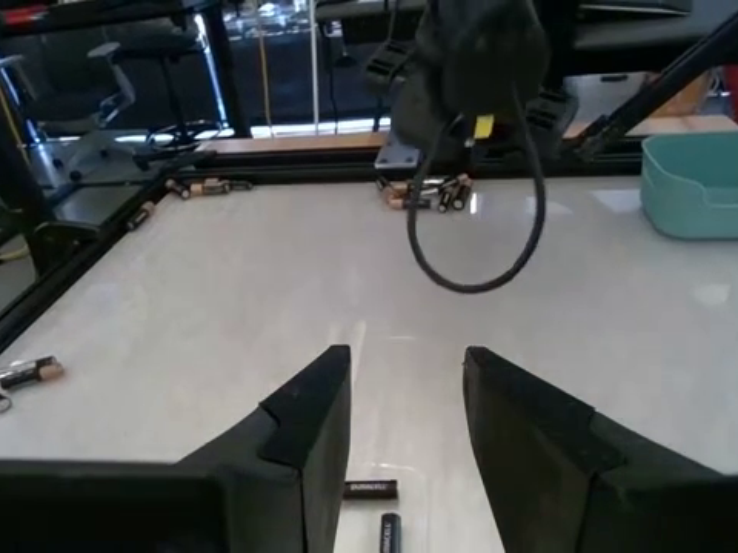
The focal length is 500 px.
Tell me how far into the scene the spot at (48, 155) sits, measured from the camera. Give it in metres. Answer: 3.407
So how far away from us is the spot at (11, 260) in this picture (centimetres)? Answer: 236.2
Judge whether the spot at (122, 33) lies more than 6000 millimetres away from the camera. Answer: no
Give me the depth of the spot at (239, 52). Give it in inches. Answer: 91.5
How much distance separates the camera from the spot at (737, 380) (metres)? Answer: 0.318
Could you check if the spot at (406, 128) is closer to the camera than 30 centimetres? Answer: no
